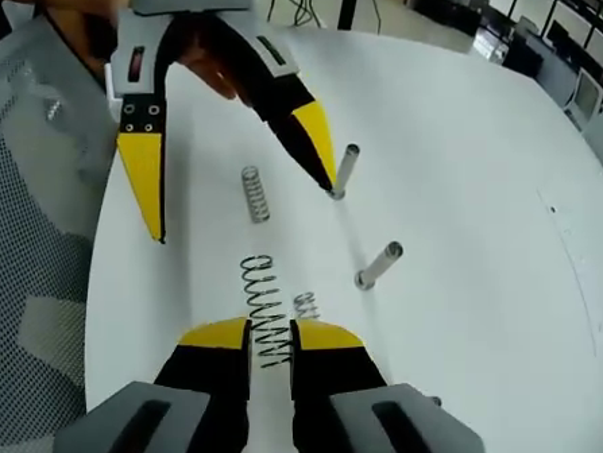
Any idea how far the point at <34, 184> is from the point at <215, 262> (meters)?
0.173 m

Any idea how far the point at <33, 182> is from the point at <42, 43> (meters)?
0.144 m

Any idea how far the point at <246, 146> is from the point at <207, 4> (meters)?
0.168 m

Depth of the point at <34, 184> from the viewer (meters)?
0.158 m

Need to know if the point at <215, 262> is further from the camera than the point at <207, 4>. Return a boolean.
true

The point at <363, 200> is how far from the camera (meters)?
0.268 m

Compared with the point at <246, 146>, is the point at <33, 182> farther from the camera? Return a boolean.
false

